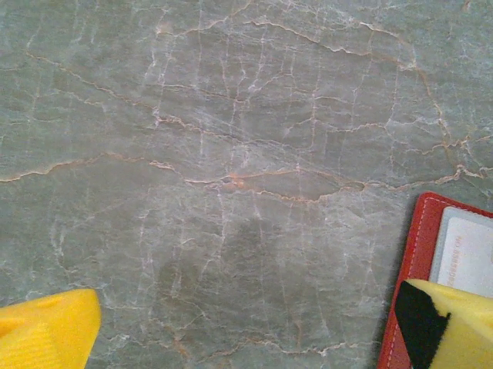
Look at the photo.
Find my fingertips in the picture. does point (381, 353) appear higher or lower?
lower
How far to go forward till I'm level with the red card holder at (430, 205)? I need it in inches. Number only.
2.9
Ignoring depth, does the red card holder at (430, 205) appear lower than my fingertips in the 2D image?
no
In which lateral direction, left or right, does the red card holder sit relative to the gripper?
right
